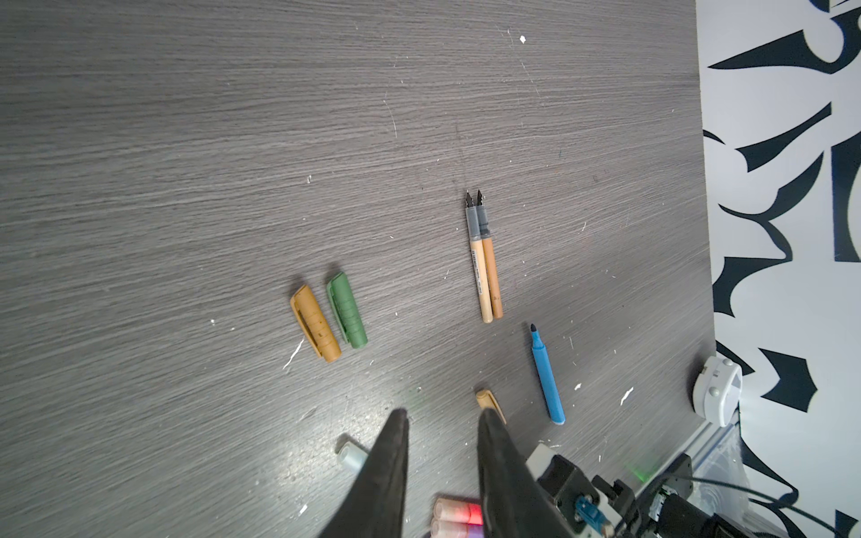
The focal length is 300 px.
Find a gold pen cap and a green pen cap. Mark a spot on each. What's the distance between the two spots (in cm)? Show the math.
Gold pen cap: pixel (303, 303), depth ≈ 22.0 cm
Green pen cap: pixel (342, 299), depth ≈ 23.2 cm
Gap across the image ≈ 2.5 cm
Depth gap = 23.2 - 22.0 = 1.2 cm
Straight-line distance = √(gap across the image² + depth gap²) = √(2.5² + 1.2²) = 2.8 cm
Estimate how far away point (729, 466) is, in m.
0.599
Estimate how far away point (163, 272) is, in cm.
19.1
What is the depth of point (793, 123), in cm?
46.8
